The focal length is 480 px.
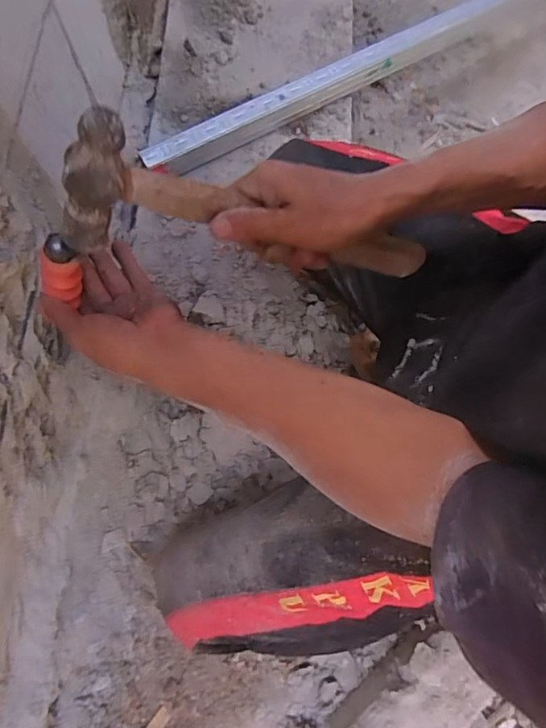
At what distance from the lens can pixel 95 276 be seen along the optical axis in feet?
1.404

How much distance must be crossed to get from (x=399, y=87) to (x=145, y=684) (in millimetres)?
1025

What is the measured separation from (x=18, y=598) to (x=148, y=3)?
0.788m

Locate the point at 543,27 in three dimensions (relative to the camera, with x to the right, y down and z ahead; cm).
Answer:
(52.3, -65.1, 93.8)

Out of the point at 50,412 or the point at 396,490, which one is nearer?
the point at 396,490

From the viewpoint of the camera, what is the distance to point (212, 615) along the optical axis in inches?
18.84

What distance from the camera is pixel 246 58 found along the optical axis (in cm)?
73.1

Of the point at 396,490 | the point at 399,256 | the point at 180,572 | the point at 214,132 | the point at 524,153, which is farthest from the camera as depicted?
the point at 214,132

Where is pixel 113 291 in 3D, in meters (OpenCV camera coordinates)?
(-0.143, -0.065, 0.433)

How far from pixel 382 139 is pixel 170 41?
392 mm

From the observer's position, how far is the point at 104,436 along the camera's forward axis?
0.603 meters

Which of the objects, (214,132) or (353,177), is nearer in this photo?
(353,177)

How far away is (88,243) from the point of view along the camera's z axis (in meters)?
0.363

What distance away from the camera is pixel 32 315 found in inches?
18.20

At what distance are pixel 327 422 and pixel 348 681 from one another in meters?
0.464

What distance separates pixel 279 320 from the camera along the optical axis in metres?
0.630

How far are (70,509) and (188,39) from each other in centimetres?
68.2

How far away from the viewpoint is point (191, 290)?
62.6 cm

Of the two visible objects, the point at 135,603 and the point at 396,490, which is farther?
the point at 135,603

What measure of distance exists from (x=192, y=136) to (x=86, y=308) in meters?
0.340

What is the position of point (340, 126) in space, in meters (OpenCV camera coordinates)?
(0.101, -0.356, 0.724)

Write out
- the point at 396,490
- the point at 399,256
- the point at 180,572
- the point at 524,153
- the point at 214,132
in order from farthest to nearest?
the point at 214,132
the point at 180,572
the point at 399,256
the point at 524,153
the point at 396,490

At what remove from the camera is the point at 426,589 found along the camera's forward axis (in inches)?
17.12
